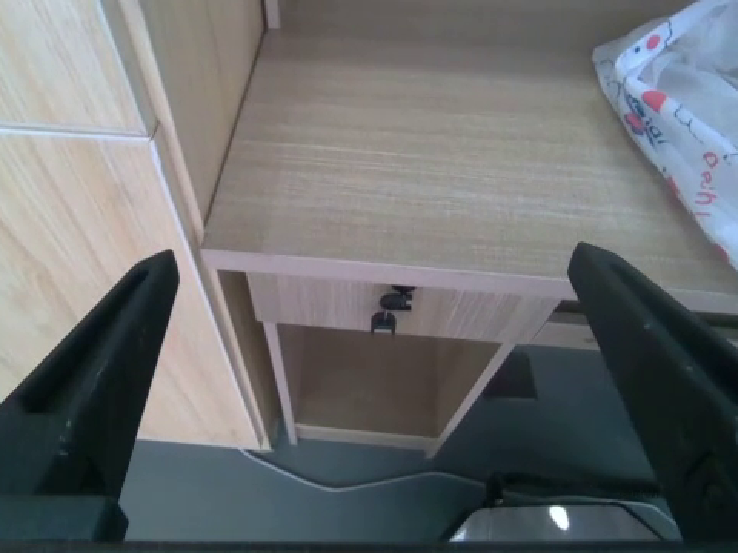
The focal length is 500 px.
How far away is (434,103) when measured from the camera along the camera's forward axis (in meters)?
0.528

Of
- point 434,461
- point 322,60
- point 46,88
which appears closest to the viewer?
point 46,88

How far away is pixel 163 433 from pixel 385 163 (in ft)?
2.242

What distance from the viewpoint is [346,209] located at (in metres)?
0.434

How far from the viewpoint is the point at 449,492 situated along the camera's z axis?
0.998 m

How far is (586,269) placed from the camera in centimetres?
12.8

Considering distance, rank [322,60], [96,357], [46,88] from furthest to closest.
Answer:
[322,60]
[46,88]
[96,357]

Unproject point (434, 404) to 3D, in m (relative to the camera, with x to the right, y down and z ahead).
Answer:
(0.120, 0.242, 0.958)

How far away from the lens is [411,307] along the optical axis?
48.4cm

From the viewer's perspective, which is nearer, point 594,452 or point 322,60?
point 322,60

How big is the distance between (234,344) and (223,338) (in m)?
0.036

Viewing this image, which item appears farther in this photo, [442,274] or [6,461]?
[442,274]

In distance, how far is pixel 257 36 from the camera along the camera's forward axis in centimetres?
54.4

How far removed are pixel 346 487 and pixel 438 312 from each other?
627 mm

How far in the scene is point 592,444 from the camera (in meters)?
1.071

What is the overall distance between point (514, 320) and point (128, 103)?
0.384 m

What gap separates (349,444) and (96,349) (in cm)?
99.8

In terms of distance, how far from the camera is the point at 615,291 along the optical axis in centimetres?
11.4

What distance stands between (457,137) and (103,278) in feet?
1.186

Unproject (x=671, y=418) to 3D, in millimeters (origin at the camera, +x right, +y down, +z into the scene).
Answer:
(54, 26, 95)

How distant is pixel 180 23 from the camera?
327mm

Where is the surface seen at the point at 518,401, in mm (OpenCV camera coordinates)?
(317, 269, 1106)
